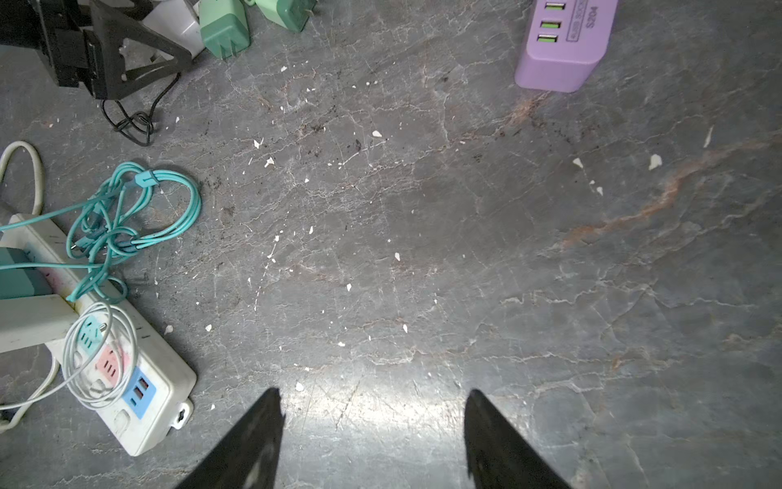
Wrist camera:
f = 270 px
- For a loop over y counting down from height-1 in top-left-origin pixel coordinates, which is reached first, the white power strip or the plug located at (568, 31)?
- the white power strip
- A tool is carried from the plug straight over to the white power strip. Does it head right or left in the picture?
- left
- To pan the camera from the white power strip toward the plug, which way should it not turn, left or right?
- left
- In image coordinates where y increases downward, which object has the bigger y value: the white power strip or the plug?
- the white power strip
